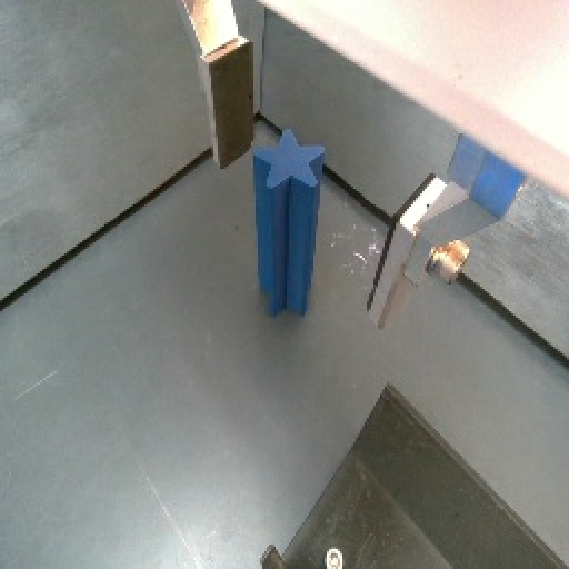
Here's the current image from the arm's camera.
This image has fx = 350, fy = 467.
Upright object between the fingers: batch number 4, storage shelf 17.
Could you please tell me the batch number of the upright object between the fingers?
The batch number of the upright object is 4.
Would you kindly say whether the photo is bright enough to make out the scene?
Yes, the scene is lit well enough to make things out clearly.
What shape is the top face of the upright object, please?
A five-pointed star
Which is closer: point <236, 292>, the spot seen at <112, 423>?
The spot seen at <112, 423>.
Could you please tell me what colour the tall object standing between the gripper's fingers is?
The tall object between the gripper's fingers is blue.
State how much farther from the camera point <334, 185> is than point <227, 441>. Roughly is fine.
Around 12 cm.
